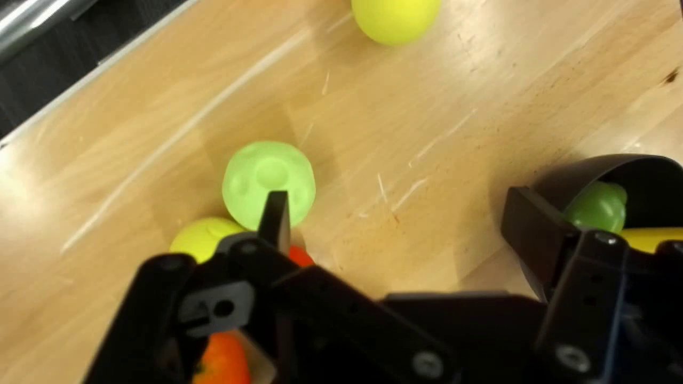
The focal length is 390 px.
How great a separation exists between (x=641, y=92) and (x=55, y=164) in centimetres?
49.5

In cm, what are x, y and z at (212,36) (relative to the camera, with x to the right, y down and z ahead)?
(-9.0, -10.9, 26.9)

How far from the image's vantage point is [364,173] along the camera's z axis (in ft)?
1.04

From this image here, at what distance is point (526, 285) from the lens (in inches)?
15.38

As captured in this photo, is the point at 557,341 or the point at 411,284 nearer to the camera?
the point at 557,341

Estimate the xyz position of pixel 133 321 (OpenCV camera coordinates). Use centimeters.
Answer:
(-4.4, 2.7, 8.2)

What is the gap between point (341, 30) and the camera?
28.7cm

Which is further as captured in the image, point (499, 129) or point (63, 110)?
point (499, 129)

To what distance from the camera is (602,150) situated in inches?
14.84

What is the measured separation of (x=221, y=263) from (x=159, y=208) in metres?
0.21

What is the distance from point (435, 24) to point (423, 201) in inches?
5.59

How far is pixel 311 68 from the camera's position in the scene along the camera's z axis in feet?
0.95

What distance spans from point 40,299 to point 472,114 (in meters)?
0.36

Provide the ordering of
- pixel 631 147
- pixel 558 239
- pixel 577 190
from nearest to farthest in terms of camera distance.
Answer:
1. pixel 558 239
2. pixel 577 190
3. pixel 631 147

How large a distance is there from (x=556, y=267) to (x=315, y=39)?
0.23 metres

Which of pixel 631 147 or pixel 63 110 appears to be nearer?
pixel 63 110

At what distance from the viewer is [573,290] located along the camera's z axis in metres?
0.08

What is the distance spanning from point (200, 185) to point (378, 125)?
143 mm

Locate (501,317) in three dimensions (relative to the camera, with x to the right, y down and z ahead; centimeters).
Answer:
(3.5, 2.7, 8.5)

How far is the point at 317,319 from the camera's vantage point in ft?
0.25

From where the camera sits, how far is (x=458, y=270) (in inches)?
14.44

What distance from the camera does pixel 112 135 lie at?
10.65 inches

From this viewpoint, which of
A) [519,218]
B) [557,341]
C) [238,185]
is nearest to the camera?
[557,341]
